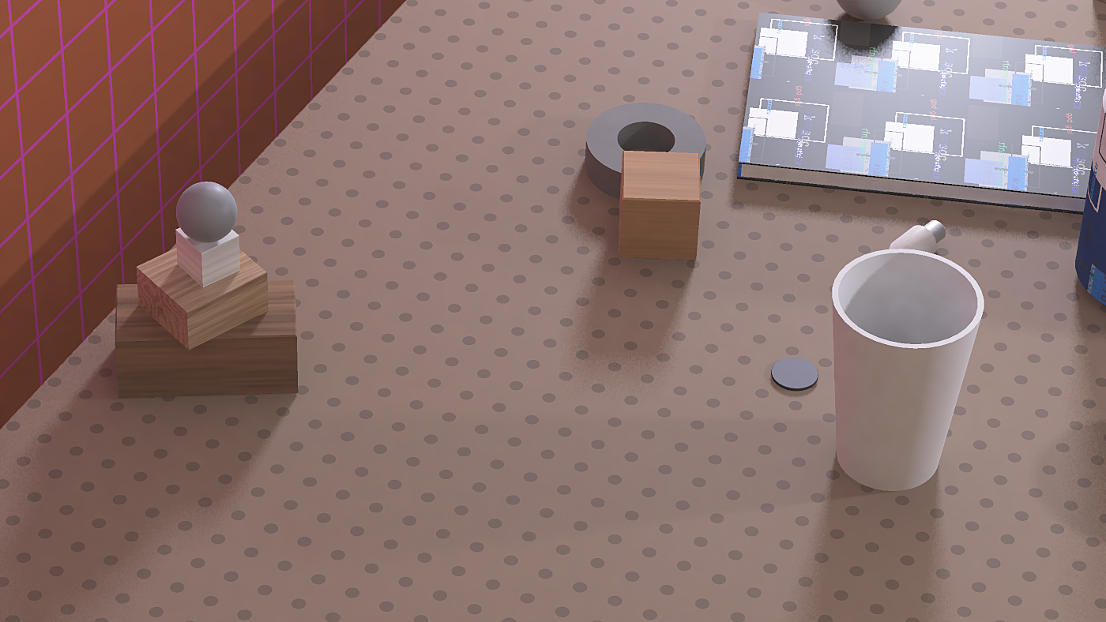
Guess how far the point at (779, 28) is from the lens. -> Somewhere near 2.05 m.
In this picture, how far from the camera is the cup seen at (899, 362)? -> Close to 1.71 m.
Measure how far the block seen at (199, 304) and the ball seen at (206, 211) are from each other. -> I get 0.05 m.
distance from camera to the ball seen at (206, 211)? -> It's 1.75 m away.
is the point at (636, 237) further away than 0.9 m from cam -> Yes
